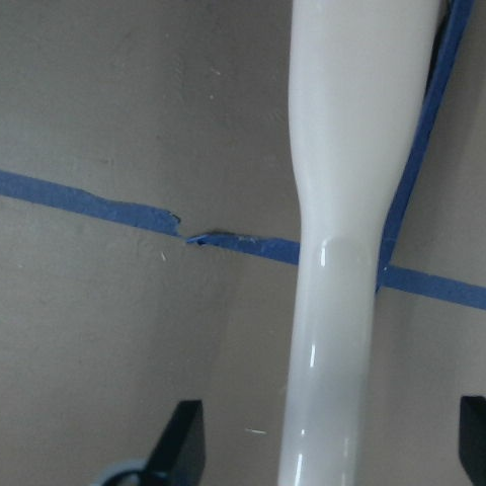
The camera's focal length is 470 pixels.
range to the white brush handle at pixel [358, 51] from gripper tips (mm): 116
